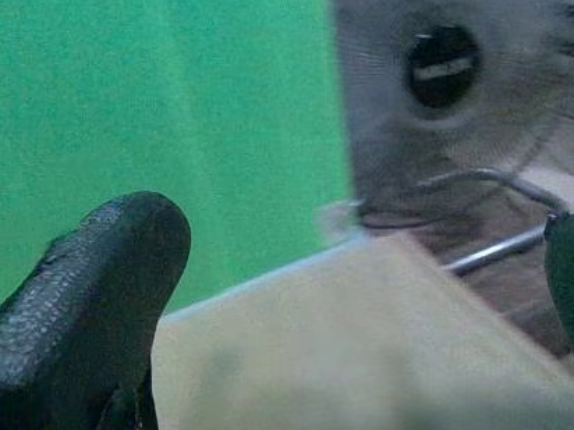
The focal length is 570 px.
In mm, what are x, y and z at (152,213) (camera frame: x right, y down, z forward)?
(-21, 0, 90)

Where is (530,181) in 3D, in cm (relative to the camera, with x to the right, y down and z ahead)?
(35.7, -4.9, 81.3)

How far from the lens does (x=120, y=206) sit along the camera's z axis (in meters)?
0.089

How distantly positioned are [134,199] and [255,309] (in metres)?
0.237

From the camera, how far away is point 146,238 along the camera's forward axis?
0.084 m

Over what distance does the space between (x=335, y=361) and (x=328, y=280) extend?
5.9cm

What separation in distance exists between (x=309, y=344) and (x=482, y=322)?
89 mm

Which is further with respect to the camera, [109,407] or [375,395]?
[375,395]

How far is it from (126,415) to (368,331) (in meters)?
0.228

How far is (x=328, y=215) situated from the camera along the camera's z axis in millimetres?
340

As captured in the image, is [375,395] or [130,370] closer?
[130,370]

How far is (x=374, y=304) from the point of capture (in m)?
0.310

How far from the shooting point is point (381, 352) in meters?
0.282

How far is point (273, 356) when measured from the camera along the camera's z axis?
0.951ft

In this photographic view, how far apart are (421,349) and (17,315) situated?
0.240 m

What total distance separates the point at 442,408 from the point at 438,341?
3.8cm

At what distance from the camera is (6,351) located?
6.3 centimetres

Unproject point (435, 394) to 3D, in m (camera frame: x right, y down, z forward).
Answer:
(0.067, 0.081, 0.258)

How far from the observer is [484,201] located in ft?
2.619

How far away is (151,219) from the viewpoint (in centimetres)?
8.8
